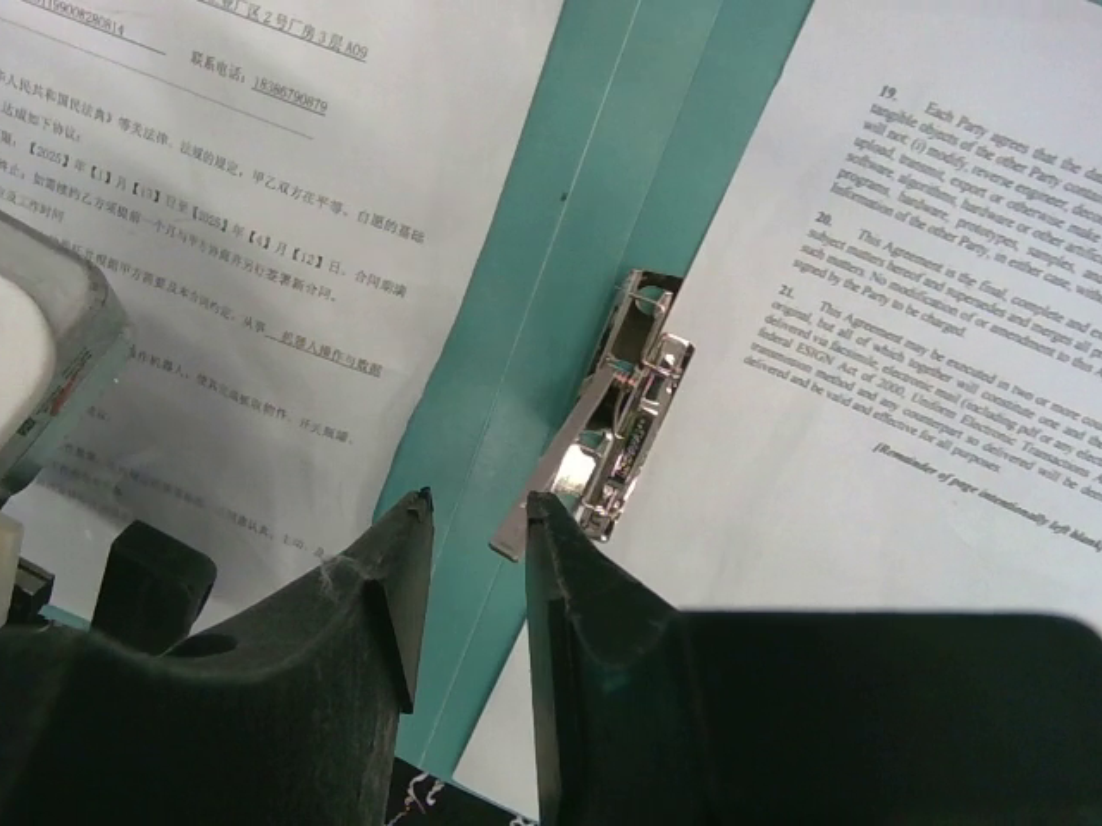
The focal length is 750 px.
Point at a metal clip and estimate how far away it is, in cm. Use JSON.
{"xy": [589, 465], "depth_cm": 22.7}
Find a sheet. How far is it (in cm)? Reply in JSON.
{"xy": [255, 147], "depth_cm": 22.3}
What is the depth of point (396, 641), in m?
0.105
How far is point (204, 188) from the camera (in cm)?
22.9
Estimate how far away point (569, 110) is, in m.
0.208
